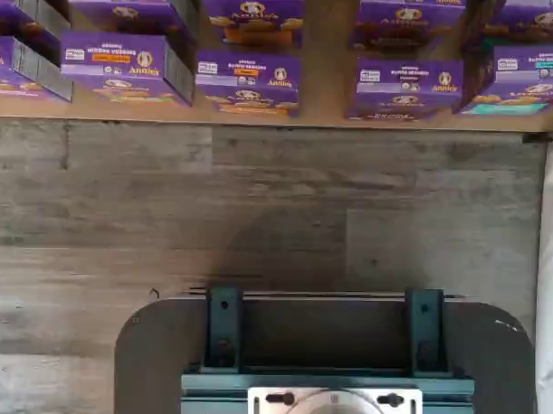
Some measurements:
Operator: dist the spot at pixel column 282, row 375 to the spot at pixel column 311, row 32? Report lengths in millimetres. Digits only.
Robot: 584
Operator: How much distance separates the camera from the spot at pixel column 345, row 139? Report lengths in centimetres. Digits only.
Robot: 99.6
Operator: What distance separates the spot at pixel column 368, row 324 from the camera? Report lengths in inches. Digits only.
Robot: 26.0
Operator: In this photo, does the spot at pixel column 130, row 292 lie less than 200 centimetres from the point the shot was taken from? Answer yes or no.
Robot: yes
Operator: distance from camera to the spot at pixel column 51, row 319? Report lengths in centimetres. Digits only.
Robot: 101.4
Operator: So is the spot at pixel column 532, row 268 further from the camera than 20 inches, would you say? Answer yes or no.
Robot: yes
